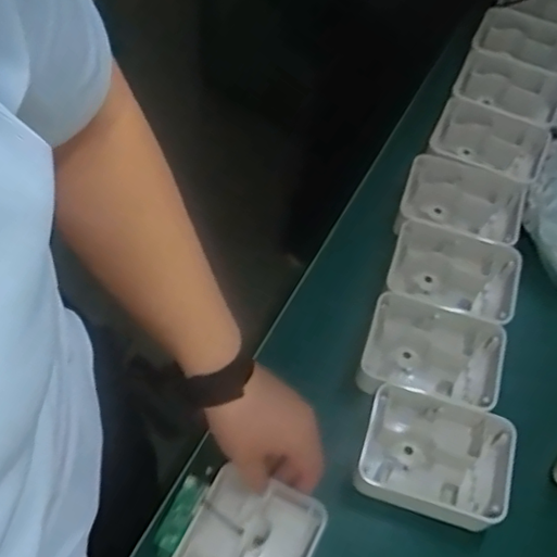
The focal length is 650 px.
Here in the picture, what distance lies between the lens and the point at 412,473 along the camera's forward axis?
1.930 feet

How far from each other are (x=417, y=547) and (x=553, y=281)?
324 mm

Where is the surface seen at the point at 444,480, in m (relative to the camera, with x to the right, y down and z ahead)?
(0.150, 0.183, 0.586)

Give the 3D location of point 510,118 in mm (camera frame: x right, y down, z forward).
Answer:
(273, -187, 790)

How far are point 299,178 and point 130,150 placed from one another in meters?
1.254

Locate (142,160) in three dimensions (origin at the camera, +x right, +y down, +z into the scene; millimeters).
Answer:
(-85, -74, 406)

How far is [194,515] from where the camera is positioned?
1.730 feet

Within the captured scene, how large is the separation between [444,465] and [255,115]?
1213 mm

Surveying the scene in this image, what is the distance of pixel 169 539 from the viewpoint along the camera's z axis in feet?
1.690

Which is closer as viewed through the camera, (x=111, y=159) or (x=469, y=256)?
(x=111, y=159)

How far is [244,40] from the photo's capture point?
1.550 metres

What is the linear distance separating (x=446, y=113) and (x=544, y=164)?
128 millimetres

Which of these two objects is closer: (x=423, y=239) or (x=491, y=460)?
(x=491, y=460)

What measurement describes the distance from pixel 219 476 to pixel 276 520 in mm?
61

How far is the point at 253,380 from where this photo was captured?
0.488 m

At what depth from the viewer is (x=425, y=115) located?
812 millimetres

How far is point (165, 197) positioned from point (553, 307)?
0.481 meters

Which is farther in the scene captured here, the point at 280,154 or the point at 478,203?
the point at 280,154

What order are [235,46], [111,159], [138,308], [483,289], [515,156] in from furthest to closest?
1. [235,46]
2. [515,156]
3. [483,289]
4. [138,308]
5. [111,159]

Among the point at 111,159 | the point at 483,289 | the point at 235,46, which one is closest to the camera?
the point at 111,159

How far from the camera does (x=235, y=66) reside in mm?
1612

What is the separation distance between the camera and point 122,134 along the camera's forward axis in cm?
40.0

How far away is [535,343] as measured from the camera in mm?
713
